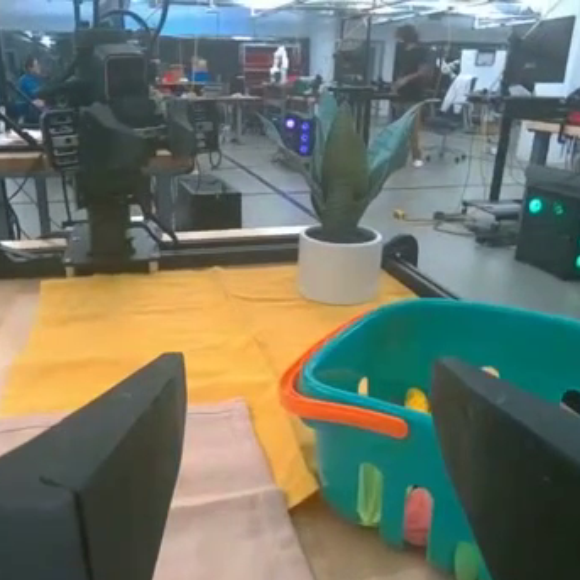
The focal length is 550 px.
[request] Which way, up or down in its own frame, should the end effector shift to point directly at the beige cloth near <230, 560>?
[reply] down
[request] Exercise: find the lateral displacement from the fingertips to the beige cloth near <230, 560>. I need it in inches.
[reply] left 0.9 in
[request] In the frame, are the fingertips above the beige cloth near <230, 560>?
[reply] yes
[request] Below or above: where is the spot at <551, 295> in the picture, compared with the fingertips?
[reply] above
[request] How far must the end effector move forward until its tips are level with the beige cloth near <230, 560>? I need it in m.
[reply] roughly 0.130 m
